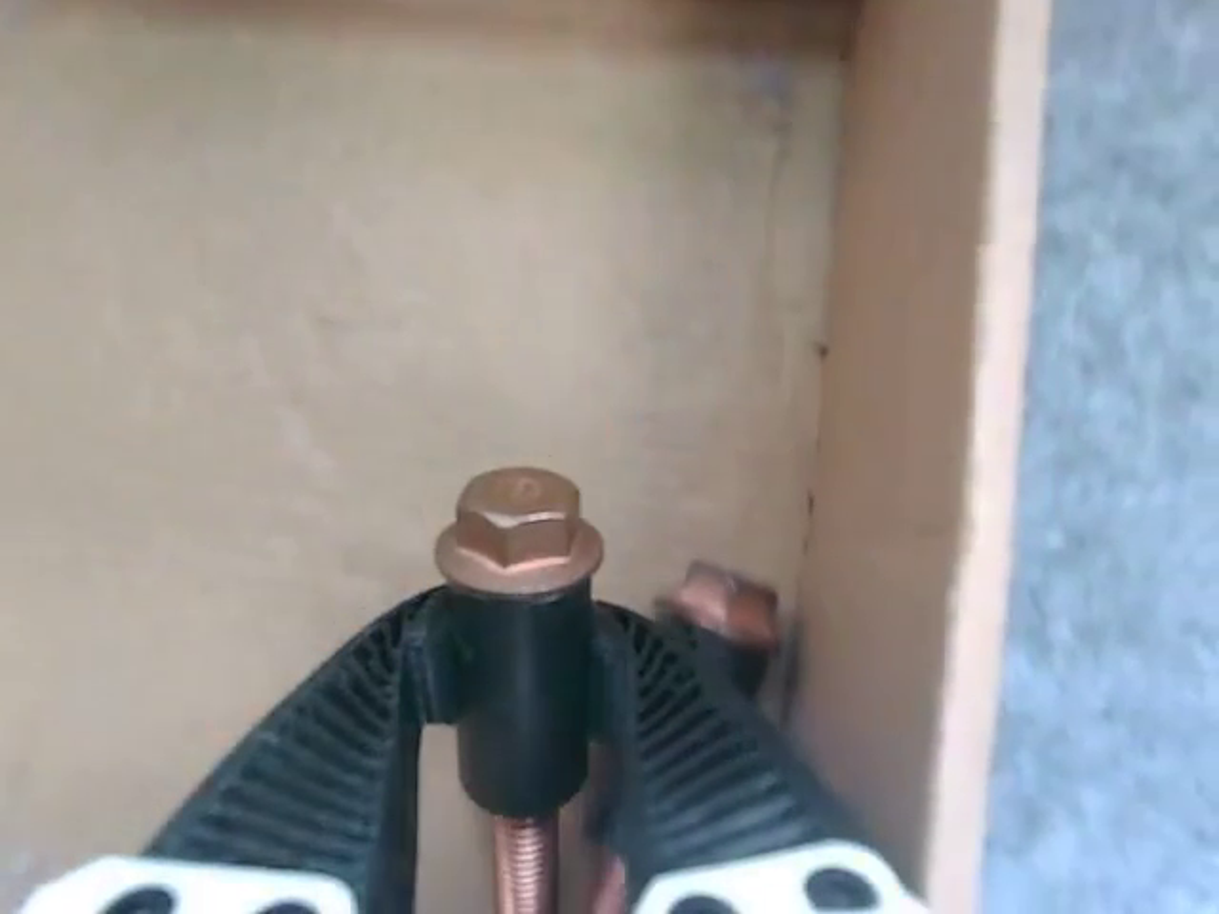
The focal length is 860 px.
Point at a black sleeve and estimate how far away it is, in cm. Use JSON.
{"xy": [517, 716], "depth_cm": 11.3}
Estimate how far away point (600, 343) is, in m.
0.16
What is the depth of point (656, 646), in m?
0.11
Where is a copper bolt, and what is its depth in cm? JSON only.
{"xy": [520, 534], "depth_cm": 10.5}
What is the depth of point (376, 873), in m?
0.08
